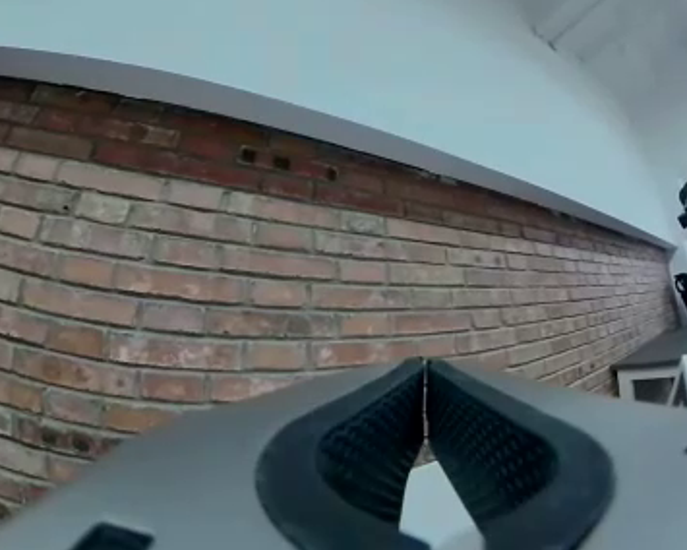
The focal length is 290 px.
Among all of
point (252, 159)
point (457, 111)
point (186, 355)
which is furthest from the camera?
point (457, 111)

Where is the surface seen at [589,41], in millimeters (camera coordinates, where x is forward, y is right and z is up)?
(1398, 2020, 1967)

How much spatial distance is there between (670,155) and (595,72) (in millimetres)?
1199

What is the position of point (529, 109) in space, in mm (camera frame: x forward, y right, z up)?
(926, 761, 688)

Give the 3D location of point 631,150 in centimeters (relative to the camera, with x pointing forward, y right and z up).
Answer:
(154.6, 240.9, 98.3)

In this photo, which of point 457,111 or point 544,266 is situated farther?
point 544,266

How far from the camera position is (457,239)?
2.629ft

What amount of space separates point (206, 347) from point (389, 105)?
2.173ft

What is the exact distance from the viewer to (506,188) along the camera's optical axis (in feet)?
2.73

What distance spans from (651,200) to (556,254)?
167.9cm

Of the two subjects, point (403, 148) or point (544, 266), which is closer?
point (403, 148)

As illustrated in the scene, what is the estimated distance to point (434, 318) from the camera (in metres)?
0.72

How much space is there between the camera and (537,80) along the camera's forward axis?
1047 mm

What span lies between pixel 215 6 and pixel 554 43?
2247 mm

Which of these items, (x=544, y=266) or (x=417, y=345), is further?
(x=544, y=266)

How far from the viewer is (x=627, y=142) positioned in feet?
5.08

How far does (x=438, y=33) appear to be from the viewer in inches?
31.81

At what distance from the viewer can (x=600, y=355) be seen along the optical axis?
966 millimetres

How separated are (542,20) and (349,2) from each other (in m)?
1.71

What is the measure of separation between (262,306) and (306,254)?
0.14 metres

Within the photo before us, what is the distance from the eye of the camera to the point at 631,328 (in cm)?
112.7

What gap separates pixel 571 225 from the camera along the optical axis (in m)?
1.07

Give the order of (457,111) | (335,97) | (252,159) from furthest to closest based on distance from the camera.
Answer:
(457,111) → (252,159) → (335,97)
